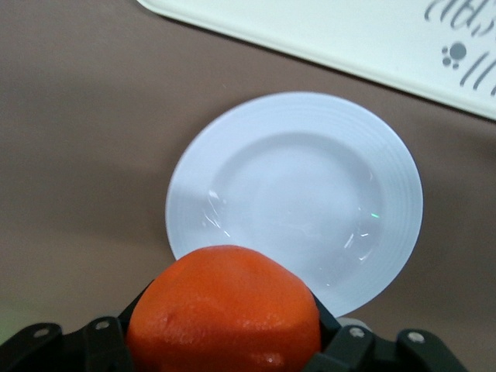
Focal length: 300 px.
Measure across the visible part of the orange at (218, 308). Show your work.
Real size ≈ 7.1 cm
Opposite edges: (135, 308), (317, 308)
Size in the image = 317 − 135 = 182 px
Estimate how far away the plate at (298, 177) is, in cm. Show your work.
Real size ≈ 21.4 cm
Opposite edges: (185, 151), (417, 236)
Size in the image = √((417 − 185)² + (236 − 151)²) = 247 px
Distance from the camera = focal length × real size ÷ size in the image = 300 × 21.4 ÷ 247 = 26.0 cm
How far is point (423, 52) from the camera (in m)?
0.239
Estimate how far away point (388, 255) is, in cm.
27.6
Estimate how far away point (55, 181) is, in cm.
28.0
